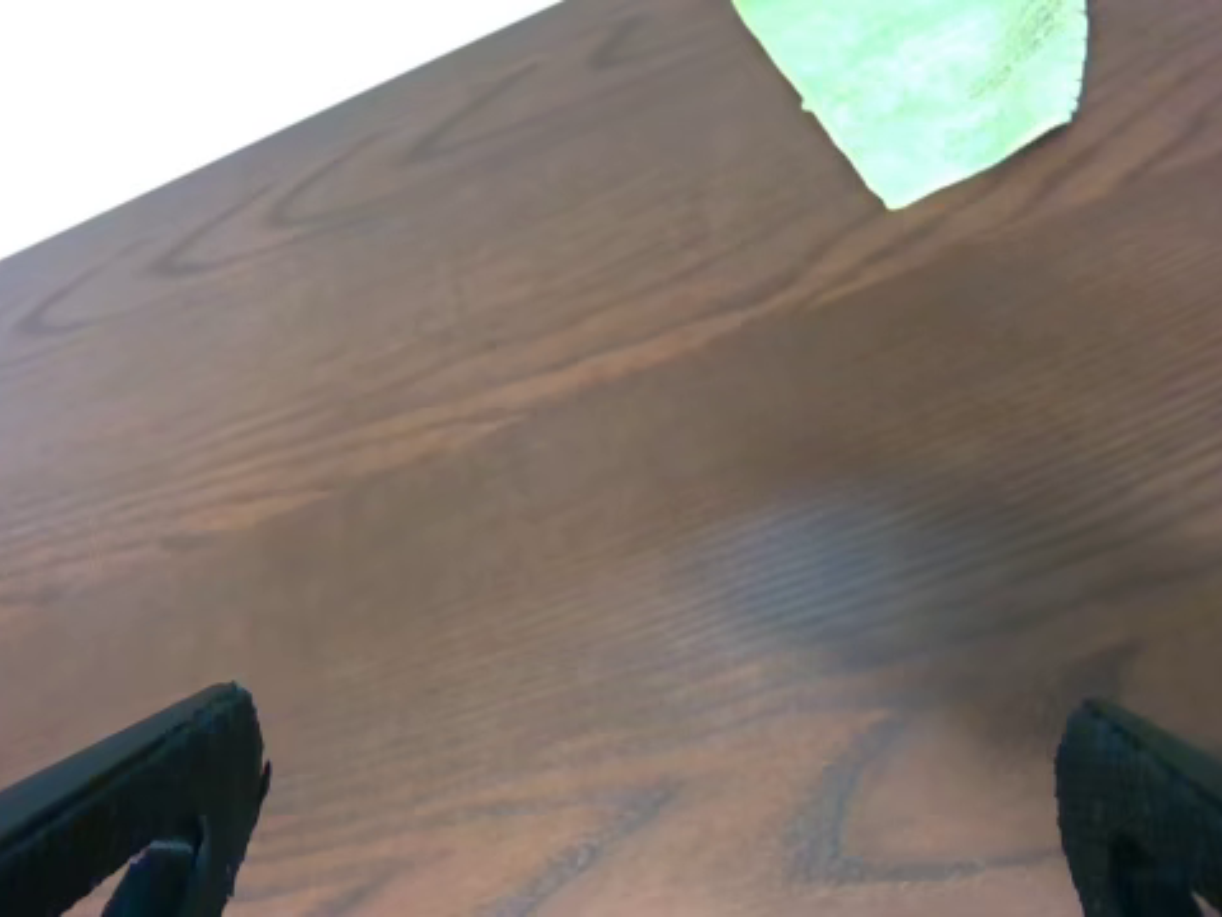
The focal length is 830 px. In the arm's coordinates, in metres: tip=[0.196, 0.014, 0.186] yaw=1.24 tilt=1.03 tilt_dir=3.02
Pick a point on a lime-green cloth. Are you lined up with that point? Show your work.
Lime-green cloth: at (933, 80)
Going straight down, the gripper lands at: (863, 897)
Gap right in the picture ≈ 0.082 m
Gap up in the picture ≈ 0.358 m
Picture right, in the arm's axes = (cos(yaw), sin(yaw)) = (cos(1.24), sin(1.24)) = (0.325, 0.946)
Picture up, in the arm's axes = (-sin(yaw), cos(yaw)) = (-0.946, 0.325)
Move = gap right · picture right + gap up · picture up = 0.082 · (0.325, 0.946) + 0.358 · (-0.946, 0.325) = (-0.312, 0.194) m
New position = tip + move = (0.196, 0.014) + (-0.312, 0.194) = (-0.116, 0.208) m
Length of the move = √((-0.312)² + 0.194²) = 0.367 m
Lined up (within 0.02 m)? 0.367 ≥ 0.02, so no
